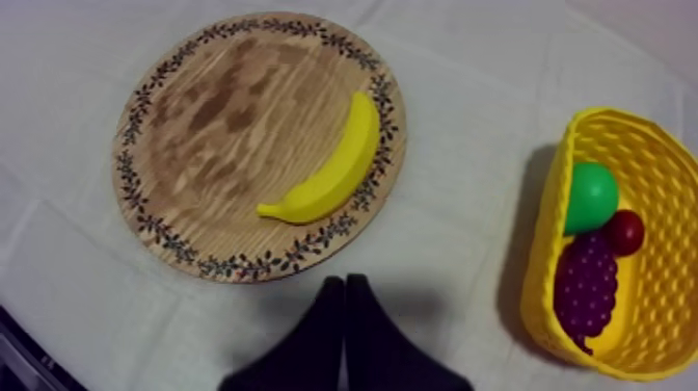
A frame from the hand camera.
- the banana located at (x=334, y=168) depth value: 33 centimetres
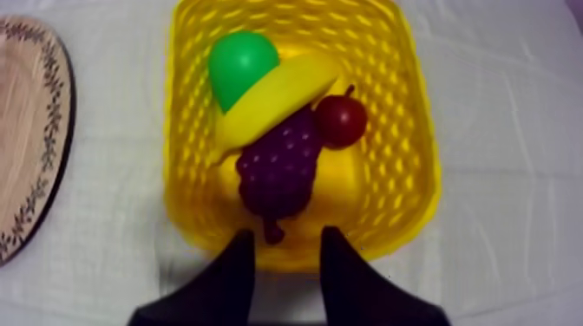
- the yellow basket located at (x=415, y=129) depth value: 24 centimetres
